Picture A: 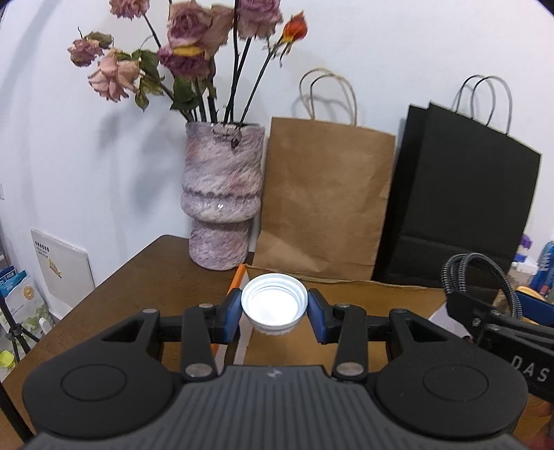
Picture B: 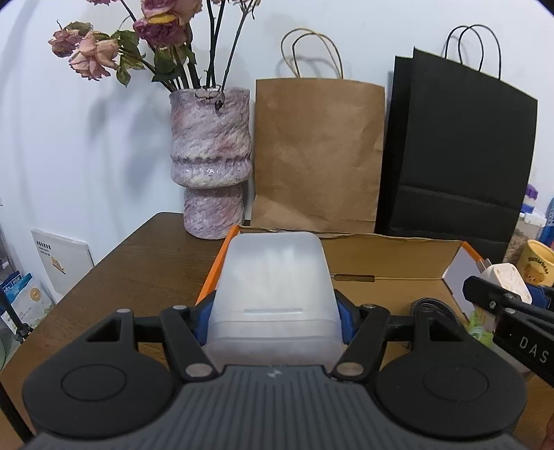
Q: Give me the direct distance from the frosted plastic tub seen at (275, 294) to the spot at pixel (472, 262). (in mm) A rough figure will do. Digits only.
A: 314
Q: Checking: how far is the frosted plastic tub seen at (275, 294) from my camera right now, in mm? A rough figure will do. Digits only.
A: 114
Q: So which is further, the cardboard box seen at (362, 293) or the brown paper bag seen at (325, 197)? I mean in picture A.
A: brown paper bag
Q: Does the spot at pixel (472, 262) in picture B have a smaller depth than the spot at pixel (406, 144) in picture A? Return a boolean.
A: True
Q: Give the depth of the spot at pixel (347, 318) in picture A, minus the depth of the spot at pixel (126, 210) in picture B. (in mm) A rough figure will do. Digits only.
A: -477
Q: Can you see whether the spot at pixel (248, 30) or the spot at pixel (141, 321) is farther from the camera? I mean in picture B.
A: spot at pixel (248, 30)
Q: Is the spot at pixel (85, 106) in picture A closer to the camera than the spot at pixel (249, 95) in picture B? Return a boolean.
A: False
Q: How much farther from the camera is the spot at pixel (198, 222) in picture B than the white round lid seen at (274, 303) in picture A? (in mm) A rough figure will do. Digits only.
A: 266
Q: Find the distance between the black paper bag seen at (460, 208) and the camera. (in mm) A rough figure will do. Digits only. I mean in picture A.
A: 316
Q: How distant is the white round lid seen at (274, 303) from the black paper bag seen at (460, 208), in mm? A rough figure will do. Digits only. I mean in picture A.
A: 336
